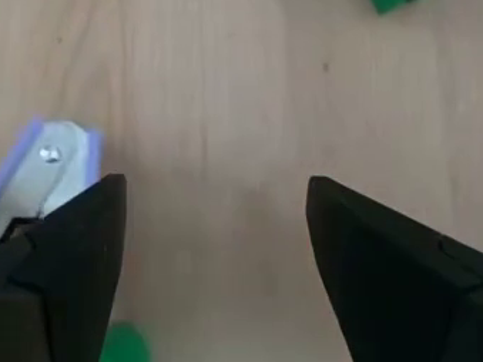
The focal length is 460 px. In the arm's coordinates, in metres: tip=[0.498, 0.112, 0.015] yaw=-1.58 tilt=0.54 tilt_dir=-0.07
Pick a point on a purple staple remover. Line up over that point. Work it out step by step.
Purple staple remover: pixel (49, 168)
Where the gripper would land: (213, 200)
Offset right in the image ≈ -0.044 m
Offset up in the image ≈ 0.009 m
Image right, in the arm's axes = (cos(yaw), sin(yaw)) = (cos(-1.58), sin(-1.58)) = (-0.009, -1.000)
Image up, in the arm's axes = (-sin(yaw), cos(yaw)) = (1.000, -0.009)
Move = offset right · image right + offset up · image up = -0.044 · (-0.009, -1.000) + 0.009 · (1.000, -0.009) = (0.009, 0.044) m
Goal = tip + move = (0.498, 0.112) + (0.009, 0.044) = (0.507, 0.156) m
Length of the move = √(0.009² + 0.044²) = 0.045 m
Lined up before moving (within 0.02 m)? 0.045 ≥ 0.02, so no
